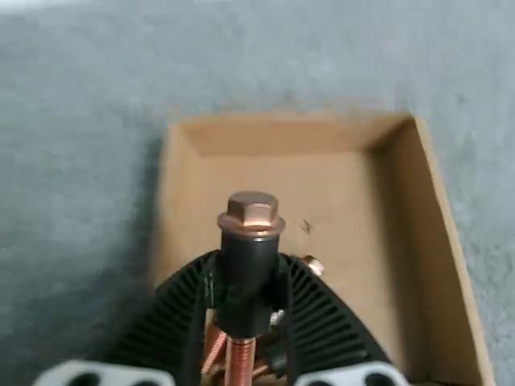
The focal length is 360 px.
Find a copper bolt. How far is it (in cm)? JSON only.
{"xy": [240, 354], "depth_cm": 13.0}
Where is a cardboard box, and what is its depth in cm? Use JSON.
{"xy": [355, 180], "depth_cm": 25.3}
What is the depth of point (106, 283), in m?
0.215
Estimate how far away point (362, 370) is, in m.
0.076
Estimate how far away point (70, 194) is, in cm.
24.2
